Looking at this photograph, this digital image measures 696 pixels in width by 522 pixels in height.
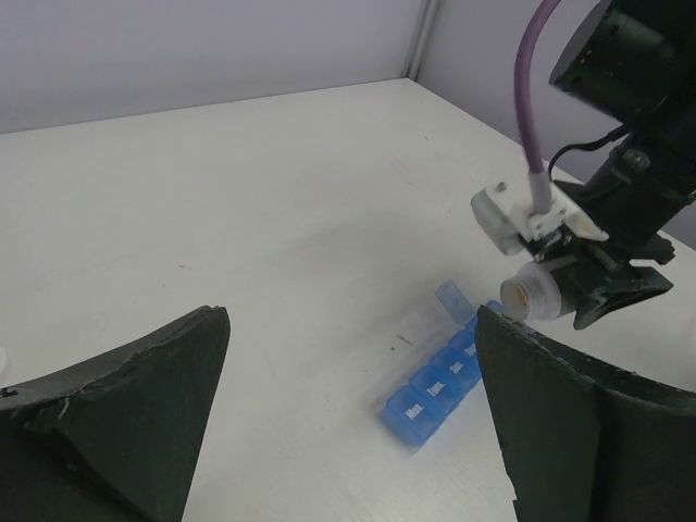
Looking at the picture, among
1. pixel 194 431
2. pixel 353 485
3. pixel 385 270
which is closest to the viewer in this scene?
pixel 194 431

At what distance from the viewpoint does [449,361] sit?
1.144ft

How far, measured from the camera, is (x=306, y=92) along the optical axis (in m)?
0.72

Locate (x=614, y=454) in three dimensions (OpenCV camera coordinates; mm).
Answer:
(44, 31, 69)

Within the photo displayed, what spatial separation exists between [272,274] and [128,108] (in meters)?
0.36

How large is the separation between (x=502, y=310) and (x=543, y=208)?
185 mm

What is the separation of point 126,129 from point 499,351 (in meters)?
0.56

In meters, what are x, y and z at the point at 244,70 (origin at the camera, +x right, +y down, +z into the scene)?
(-0.160, -0.300, 0.651)

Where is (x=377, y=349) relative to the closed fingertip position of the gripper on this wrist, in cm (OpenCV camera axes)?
(2.6, 5.5, 22.1)

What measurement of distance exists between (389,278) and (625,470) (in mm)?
371

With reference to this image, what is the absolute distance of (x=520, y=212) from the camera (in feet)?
0.81

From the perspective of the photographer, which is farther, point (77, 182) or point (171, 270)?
point (77, 182)

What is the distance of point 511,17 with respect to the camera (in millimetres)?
724

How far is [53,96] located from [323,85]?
425mm

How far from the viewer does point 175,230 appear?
0.43 metres

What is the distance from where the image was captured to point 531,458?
10.2 cm

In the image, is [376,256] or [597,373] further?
[376,256]

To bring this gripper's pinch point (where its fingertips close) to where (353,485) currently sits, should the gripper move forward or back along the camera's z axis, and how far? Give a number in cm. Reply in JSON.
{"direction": "forward", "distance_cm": 13.8}

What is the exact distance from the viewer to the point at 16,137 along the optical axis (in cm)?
48.3

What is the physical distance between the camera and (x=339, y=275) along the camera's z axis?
0.43 meters

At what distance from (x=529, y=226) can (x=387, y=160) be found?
1.288 feet

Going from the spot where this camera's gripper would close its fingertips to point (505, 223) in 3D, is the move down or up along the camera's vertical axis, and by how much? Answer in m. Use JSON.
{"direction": "up", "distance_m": 0.043}

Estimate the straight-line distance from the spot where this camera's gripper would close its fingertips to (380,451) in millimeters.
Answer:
198

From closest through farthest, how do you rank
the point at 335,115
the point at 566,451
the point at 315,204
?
the point at 566,451
the point at 315,204
the point at 335,115

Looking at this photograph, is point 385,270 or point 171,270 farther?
point 385,270

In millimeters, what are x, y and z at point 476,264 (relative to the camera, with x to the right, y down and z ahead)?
(144, 0, 479)

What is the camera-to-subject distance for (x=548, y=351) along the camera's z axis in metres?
0.10
